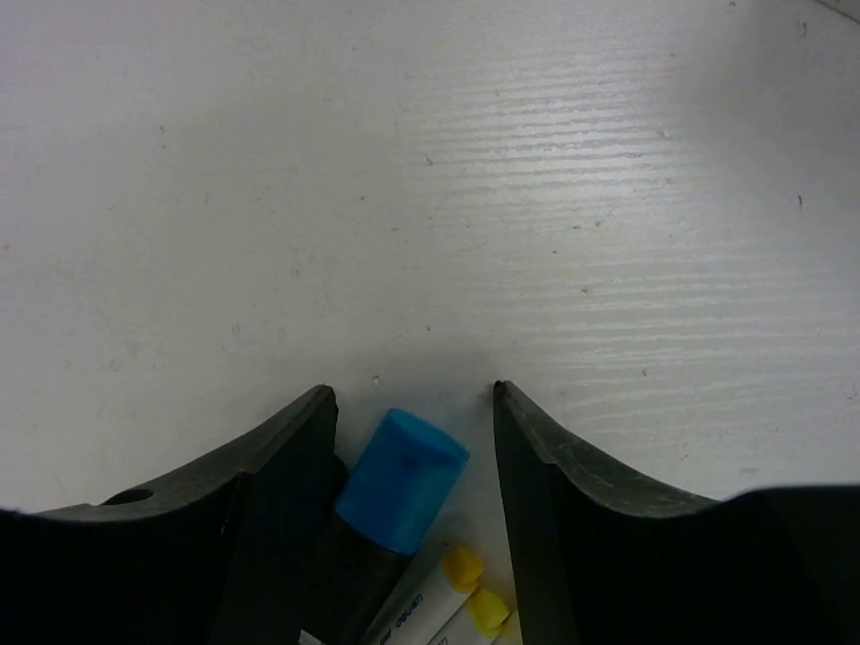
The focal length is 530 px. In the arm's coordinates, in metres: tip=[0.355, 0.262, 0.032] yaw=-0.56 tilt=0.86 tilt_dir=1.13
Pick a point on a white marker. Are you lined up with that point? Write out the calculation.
White marker: pixel (440, 594)
Going straight down, the gripper lands at: (416, 393)
Gap right in the image ≈ 0.007 m
Gap up in the image ≈ -0.056 m
Image right, in the arm's axes = (cos(yaw), sin(yaw)) = (cos(-0.56), sin(-0.56)) = (0.847, -0.531)
Image up, in the arm's axes = (-sin(yaw), cos(yaw)) = (0.531, 0.847)
Move = gap right × image right + gap up × image up = 0.007 × (0.847, -0.531) + (-0.056) × (0.531, 0.847) = (-0.024, -0.051) m
Target = tip + move = (0.355, 0.262) + (-0.024, -0.051) = (0.331, 0.211) m
Distance to move = √((-0.024)² + (-0.051)²) = 0.056 m
Lined up (within 0.02 m)? 0.056 ≥ 0.02, so no
